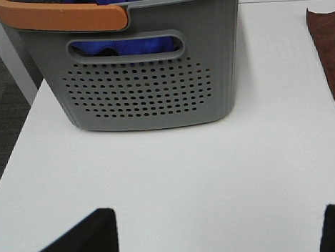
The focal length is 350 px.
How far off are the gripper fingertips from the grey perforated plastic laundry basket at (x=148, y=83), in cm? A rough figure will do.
31
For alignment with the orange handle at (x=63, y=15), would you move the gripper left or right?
left
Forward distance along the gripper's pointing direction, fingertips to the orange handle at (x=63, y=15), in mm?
245
